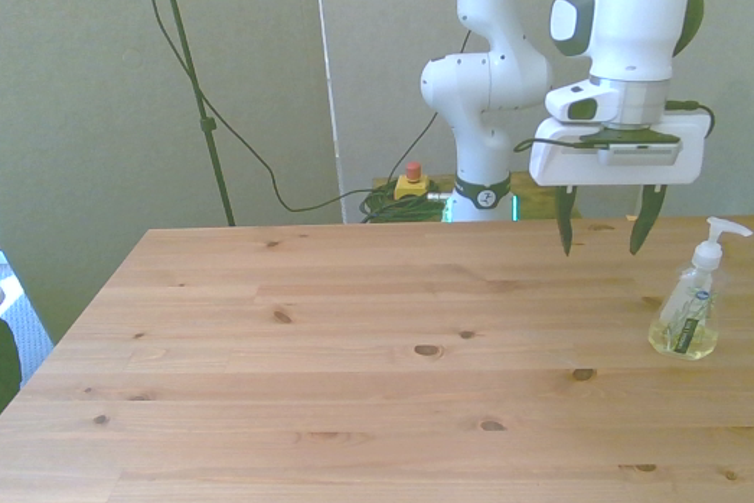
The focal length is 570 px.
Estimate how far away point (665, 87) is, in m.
0.610
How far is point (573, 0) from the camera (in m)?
0.634
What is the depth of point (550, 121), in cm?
65.3
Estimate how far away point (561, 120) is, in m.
0.631
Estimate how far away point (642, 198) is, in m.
0.701
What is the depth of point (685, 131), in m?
0.649
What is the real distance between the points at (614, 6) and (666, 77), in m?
0.098
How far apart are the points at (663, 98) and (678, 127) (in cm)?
4.8
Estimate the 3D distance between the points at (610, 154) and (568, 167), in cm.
4.9
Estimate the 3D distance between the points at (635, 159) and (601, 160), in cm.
3.8
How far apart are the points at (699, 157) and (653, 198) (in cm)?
6.6
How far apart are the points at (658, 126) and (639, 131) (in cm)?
2.7
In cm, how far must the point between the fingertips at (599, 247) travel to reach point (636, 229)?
4.9
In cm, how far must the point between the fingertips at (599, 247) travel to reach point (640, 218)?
6.2
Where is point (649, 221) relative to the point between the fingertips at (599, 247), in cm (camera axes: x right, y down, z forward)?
5.2, -3.1, -3.0
